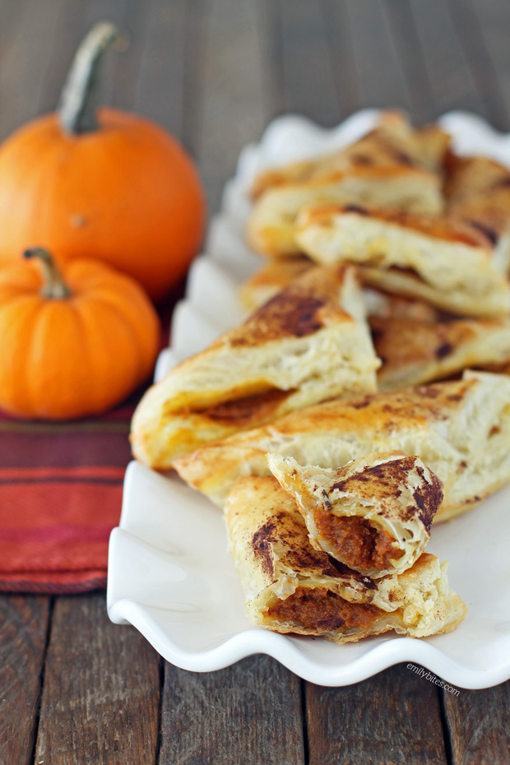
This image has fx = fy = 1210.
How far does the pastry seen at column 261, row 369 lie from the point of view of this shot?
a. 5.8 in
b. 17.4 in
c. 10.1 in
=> b
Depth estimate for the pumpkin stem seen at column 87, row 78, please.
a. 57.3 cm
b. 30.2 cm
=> a
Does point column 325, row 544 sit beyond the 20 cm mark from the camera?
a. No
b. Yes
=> b
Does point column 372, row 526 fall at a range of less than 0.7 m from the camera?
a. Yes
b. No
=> a
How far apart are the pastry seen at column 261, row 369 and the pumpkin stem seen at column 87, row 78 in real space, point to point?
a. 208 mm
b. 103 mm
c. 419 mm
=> a
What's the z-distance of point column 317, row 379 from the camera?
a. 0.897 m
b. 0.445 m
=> b
